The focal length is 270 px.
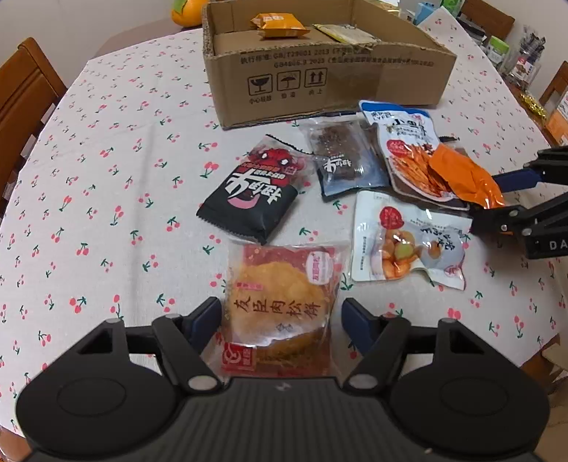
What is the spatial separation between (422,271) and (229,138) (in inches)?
7.36

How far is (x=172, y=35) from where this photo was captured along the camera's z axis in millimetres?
369

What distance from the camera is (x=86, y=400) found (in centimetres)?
4.1

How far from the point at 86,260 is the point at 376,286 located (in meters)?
0.21

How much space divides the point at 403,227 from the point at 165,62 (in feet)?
1.21

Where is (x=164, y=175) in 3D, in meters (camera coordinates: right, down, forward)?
(-0.098, -0.046, 0.206)

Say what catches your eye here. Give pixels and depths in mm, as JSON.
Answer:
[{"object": "red cake packet", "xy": [281, 307], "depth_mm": 132}]

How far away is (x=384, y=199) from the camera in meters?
0.17

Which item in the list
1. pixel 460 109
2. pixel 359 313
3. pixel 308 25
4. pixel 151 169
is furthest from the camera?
pixel 308 25

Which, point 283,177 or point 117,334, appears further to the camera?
point 283,177

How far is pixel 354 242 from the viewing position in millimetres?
165

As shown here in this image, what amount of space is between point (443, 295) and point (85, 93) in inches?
19.38

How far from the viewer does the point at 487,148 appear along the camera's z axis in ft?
0.78

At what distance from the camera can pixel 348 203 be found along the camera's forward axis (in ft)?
0.64

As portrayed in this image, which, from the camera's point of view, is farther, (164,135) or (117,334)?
(164,135)

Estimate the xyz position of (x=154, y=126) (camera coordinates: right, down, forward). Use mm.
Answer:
(-128, -104, 236)

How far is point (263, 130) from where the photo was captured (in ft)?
0.76

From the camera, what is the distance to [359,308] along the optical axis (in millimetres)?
120
